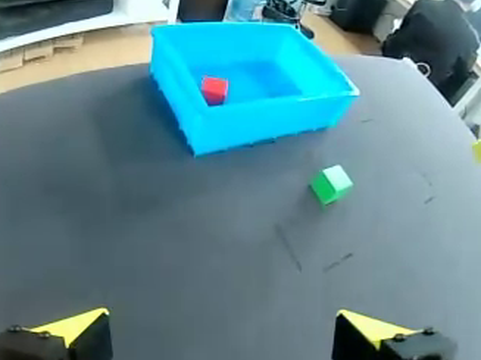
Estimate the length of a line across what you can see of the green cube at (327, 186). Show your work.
Physical size: about 4.2 cm
Opposite edges: (315, 195), (346, 174)
Apparent size = sqrt((346 - 315)^2 + (195 - 174)^2) = 37 px
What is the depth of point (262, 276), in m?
0.275
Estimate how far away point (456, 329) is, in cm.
28.6
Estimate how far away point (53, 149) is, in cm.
29.5
